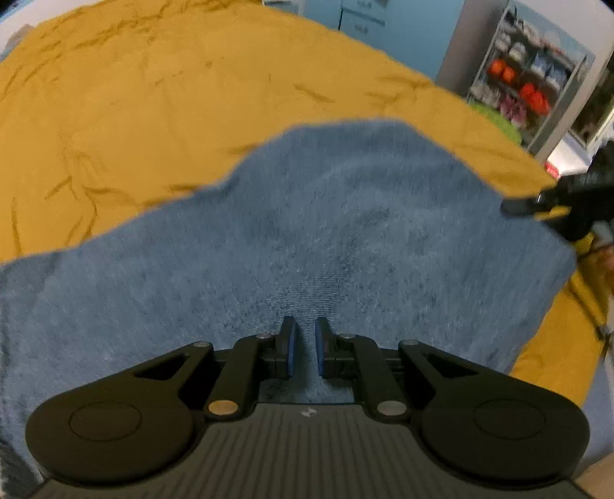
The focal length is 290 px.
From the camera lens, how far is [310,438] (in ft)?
0.174

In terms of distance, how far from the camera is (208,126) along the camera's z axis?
0.312 metres

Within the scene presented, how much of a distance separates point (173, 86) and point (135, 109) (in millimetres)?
79

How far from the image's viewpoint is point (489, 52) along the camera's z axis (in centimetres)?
99.7

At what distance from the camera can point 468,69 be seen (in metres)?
1.156

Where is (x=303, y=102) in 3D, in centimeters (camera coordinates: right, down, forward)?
(-1.1, -21.1, 35.3)

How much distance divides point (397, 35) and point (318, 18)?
0.714 metres

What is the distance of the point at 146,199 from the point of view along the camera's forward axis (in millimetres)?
247

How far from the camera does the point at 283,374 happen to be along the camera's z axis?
3.77 inches

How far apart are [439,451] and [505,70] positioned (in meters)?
1.699

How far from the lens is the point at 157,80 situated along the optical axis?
0.387 meters

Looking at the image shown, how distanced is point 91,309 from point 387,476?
22.6 centimetres

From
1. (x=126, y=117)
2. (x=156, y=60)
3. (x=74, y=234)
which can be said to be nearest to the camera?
(x=74, y=234)

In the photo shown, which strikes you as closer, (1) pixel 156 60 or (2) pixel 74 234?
(2) pixel 74 234

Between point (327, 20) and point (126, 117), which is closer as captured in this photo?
point (126, 117)

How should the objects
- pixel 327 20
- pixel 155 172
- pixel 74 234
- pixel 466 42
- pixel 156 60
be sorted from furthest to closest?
pixel 327 20 > pixel 466 42 > pixel 156 60 > pixel 155 172 > pixel 74 234

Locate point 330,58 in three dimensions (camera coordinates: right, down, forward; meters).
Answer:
(0.038, -0.384, 0.460)

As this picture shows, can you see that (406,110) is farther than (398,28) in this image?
No

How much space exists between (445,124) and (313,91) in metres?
0.208

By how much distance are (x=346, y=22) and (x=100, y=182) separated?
1809 mm

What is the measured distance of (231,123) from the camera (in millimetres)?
317

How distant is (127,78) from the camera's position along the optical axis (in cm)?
40.0

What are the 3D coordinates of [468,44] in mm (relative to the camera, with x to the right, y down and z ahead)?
(791, -1070, 985)
